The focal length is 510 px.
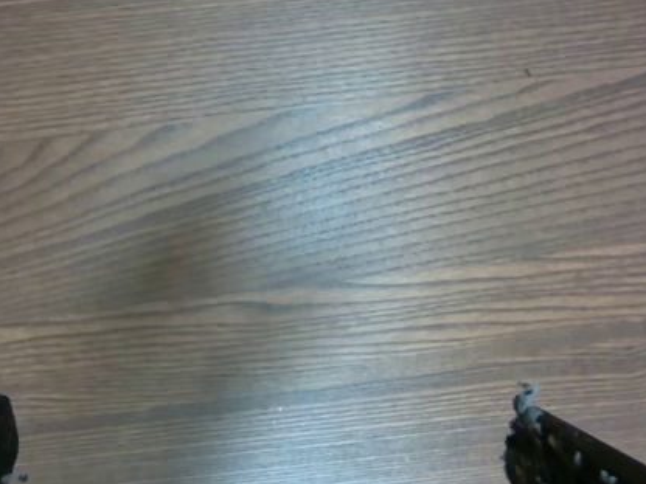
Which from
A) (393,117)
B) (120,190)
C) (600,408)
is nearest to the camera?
(120,190)

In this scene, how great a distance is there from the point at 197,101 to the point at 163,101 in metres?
0.023

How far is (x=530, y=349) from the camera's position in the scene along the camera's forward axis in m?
0.372

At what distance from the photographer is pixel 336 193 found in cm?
34.9

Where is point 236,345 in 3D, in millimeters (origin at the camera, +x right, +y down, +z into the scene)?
(-60, 72, 345)

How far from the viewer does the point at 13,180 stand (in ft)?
1.049

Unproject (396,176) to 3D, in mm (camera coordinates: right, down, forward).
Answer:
(49, -45, 354)

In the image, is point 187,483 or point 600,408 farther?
point 600,408

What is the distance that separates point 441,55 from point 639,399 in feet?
0.931

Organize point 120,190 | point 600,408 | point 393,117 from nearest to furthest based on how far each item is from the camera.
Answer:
point 120,190 → point 393,117 → point 600,408

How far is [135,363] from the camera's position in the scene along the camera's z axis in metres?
0.336

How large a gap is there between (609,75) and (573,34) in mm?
37

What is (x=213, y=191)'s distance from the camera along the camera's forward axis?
0.338m

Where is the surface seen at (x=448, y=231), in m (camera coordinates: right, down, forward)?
(0.085, -0.007, 0.360)

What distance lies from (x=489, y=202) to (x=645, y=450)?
216mm

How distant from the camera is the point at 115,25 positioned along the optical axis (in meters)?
0.324

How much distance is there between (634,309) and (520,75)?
18.4 centimetres

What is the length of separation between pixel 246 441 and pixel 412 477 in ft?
0.401

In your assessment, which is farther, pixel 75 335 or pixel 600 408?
pixel 600 408

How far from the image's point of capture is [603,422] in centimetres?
38.2

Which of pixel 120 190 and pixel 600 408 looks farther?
pixel 600 408

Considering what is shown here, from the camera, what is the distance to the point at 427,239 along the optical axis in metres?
0.359

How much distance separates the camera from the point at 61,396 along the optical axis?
13.01 inches
